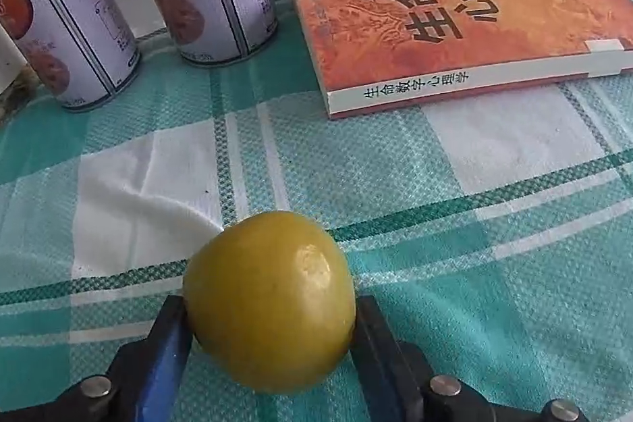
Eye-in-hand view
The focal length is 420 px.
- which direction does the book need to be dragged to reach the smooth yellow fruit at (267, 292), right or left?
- left
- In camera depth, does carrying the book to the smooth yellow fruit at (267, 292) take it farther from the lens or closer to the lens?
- closer
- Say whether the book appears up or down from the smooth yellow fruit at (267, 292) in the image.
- up
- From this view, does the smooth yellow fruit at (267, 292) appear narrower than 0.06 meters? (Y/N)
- Y
